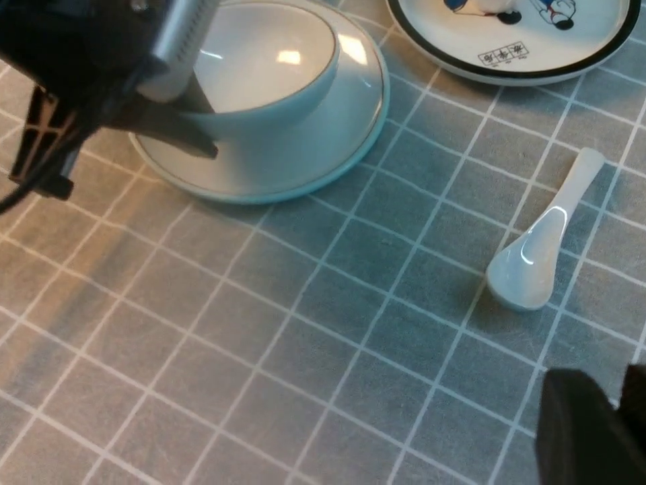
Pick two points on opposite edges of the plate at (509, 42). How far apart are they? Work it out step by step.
Real size ≈ 14.9 cm
Edges: (413, 43), (623, 43)
Apparent size = 623 − 413 = 210 px
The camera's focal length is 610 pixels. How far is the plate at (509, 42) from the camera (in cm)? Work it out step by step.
Depth = focal length × real size / apparent size = 610 × 14.9 / 210 = 43.3 cm
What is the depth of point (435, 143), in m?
0.42
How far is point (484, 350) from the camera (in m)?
0.36
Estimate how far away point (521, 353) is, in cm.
36.0
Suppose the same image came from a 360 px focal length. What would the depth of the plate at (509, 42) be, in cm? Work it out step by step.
Depth = focal length × real size / apparent size = 360 × 14.9 / 210 = 25.5 cm
